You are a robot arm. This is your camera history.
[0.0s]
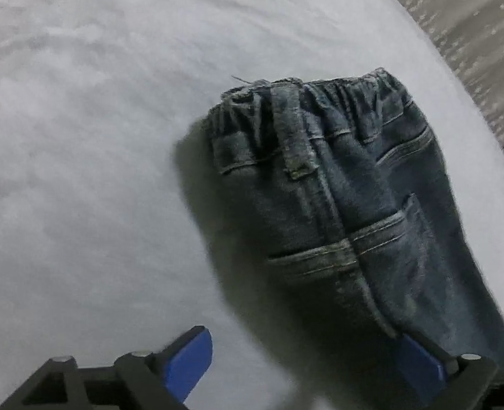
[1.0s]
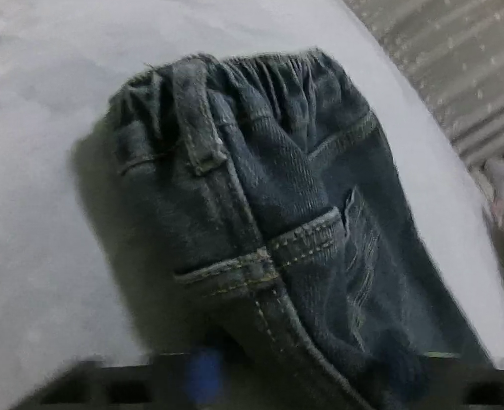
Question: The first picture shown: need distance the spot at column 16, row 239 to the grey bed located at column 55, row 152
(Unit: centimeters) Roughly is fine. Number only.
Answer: 5

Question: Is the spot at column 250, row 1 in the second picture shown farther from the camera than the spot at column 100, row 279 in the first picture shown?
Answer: Yes

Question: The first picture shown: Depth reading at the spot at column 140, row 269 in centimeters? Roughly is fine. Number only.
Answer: 15

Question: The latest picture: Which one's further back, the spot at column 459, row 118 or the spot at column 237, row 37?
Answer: spot at column 459, row 118

